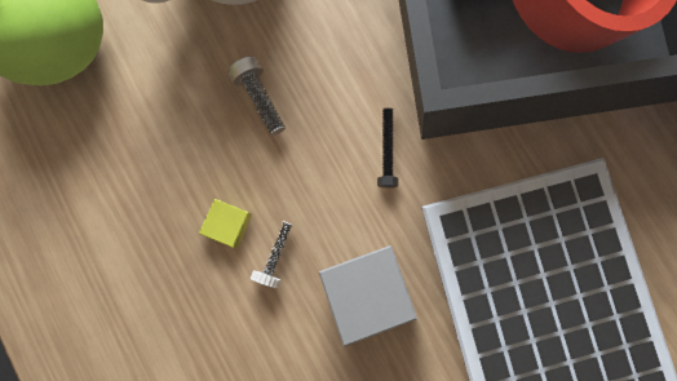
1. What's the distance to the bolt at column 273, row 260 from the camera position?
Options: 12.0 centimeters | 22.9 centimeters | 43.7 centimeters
43.7 centimeters
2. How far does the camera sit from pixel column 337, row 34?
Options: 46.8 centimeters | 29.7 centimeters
46.8 centimeters
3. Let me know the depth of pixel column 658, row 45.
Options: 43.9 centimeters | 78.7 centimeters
43.9 centimeters
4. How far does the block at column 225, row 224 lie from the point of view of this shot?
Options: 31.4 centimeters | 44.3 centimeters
44.3 centimeters
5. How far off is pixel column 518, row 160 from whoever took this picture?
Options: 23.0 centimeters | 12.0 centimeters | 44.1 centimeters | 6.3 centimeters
44.1 centimeters
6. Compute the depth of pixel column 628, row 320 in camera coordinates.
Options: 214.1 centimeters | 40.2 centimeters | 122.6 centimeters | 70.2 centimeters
40.2 centimeters
